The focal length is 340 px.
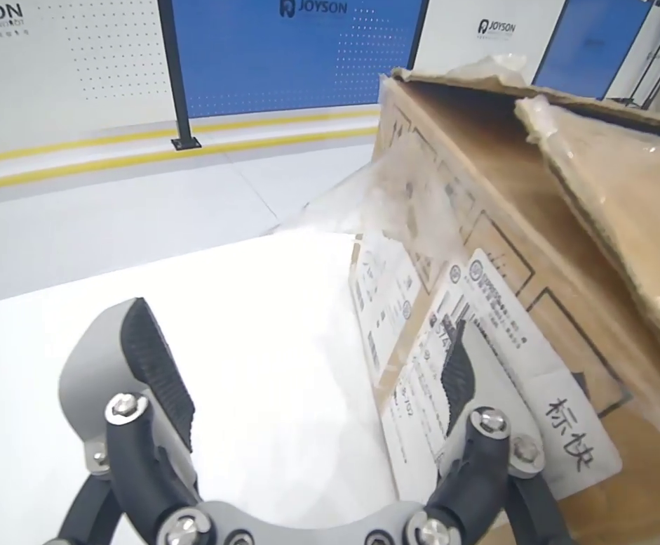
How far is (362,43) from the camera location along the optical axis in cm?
205.3

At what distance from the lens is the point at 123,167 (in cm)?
162.4

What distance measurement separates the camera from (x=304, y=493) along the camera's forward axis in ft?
0.586

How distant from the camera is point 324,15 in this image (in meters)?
1.849

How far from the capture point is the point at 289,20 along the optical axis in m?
1.781

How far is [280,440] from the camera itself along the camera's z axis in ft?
0.657

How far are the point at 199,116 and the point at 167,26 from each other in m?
0.408

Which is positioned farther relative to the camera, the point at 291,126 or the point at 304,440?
the point at 291,126

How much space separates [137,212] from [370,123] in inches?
65.91

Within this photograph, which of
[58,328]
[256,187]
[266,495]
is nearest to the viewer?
[266,495]

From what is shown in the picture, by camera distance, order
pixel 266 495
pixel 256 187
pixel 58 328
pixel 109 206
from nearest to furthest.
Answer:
pixel 266 495 → pixel 58 328 → pixel 109 206 → pixel 256 187

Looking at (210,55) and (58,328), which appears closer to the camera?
(58,328)

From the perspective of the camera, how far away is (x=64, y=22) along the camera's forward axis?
4.309 ft

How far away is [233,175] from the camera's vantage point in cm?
169.5

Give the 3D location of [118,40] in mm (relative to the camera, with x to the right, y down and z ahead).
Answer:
(-918, -1011, 1453)

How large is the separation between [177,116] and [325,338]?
6.234 feet

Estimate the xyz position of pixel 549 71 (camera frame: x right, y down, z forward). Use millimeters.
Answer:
(1867, -1711, 3004)

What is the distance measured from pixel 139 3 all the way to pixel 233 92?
21.60 inches

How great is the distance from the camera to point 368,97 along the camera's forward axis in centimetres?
229.7

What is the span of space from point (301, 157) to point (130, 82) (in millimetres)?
892

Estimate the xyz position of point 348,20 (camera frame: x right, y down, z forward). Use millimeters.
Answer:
(95, -1370, 1933)

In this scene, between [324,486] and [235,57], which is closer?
[324,486]

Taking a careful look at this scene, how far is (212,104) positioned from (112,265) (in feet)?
3.710
